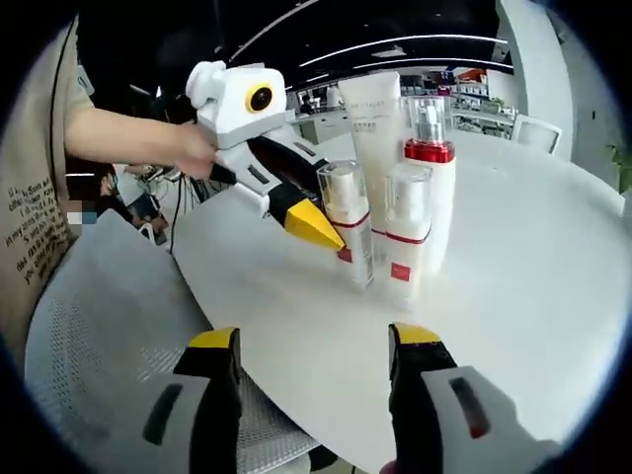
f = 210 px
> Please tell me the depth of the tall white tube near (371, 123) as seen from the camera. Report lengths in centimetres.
I'd say 15 centimetres.
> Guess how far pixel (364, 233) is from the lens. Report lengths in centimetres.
About 16 centimetres.
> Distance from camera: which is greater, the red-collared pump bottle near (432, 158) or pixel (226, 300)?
Pixel (226, 300), by depth.
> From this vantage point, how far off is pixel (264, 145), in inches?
About 7 inches from the camera.
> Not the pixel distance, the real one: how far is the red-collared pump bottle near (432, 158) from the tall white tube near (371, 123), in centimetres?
Estimated: 6 centimetres.
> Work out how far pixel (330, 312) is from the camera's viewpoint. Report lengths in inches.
I'd estimate 7 inches.
